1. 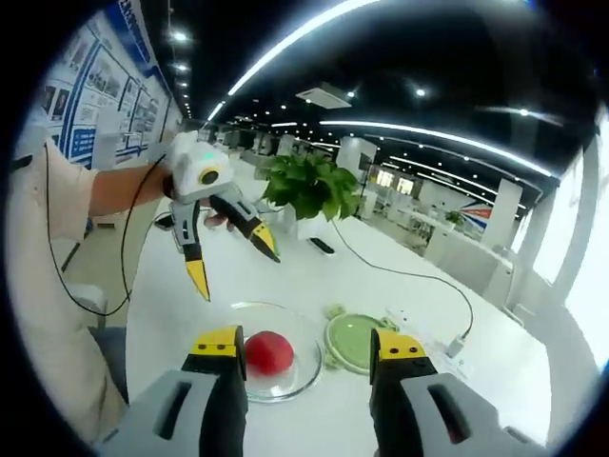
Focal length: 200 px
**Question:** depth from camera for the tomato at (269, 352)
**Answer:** About 23.5 cm

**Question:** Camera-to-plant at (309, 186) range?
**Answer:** About 61.8 cm

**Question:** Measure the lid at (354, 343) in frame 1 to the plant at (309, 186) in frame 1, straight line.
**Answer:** About 46.3 cm

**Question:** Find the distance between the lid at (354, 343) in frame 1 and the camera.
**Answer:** About 35.2 cm

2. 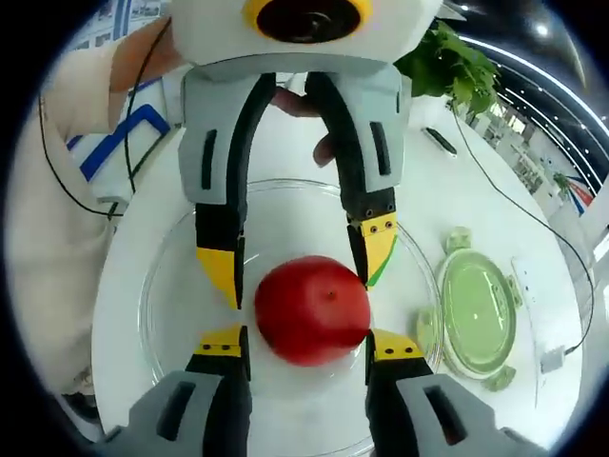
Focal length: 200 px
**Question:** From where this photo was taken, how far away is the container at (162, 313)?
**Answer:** About 12.3 cm

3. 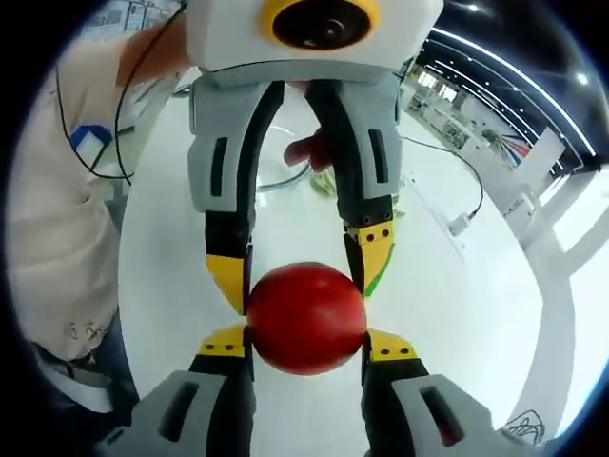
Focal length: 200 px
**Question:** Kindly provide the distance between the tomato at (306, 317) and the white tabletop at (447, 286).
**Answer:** About 31.5 cm

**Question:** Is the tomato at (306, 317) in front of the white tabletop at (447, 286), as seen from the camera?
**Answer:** Yep

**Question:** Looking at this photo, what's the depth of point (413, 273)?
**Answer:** About 28.7 cm

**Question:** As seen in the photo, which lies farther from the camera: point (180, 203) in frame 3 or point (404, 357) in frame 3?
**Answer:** Point (180, 203) in frame 3

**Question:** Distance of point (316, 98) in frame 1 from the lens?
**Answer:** About 362.8 cm

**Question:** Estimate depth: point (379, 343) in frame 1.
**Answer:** About 9.1 cm

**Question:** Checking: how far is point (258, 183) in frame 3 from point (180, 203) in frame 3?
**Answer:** About 12.6 cm

